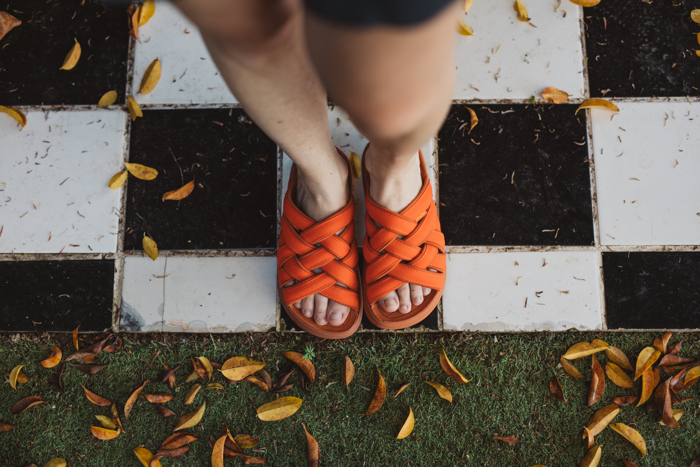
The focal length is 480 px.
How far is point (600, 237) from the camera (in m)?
0.642
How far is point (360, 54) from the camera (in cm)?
27.8
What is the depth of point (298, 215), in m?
0.564
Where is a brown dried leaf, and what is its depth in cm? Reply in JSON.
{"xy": [595, 382], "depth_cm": 60.4}
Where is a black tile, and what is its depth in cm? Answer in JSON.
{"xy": [524, 190], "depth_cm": 65.2}
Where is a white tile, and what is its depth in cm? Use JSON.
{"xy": [505, 299], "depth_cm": 63.3}
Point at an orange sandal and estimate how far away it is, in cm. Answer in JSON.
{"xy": [322, 255], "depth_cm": 56.6}
